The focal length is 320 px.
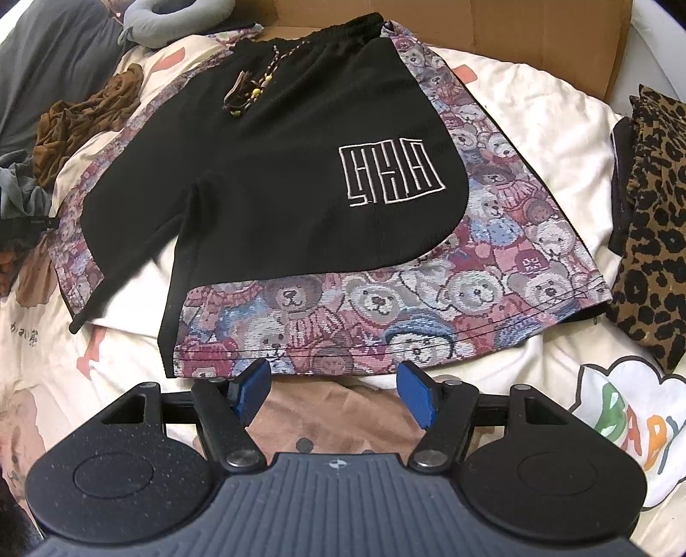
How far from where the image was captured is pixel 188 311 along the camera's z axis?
0.22 meters

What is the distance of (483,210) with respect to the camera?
229mm

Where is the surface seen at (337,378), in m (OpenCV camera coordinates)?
(-0.003, 0.056, 0.196)

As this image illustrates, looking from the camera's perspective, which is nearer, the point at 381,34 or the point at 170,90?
the point at 381,34

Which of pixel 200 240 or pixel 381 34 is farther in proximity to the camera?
pixel 381 34

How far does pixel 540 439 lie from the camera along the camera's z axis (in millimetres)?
52

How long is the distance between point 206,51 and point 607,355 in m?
0.79

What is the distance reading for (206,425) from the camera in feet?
0.22

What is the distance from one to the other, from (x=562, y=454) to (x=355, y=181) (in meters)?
0.25

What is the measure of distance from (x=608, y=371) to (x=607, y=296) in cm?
5.5

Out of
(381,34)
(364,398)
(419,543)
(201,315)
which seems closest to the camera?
(419,543)

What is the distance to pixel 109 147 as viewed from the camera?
0.42m

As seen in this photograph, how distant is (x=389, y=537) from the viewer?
0.04 meters

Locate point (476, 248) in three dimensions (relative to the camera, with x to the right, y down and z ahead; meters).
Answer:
(0.099, -0.031, 0.218)

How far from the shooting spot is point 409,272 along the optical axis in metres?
0.22

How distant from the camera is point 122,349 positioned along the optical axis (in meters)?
0.24

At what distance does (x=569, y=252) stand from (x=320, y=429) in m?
0.21

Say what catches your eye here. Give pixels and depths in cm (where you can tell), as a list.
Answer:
- cream bedsheet (535, 107): 28.0 cm
- grey neck pillow (171, 21)
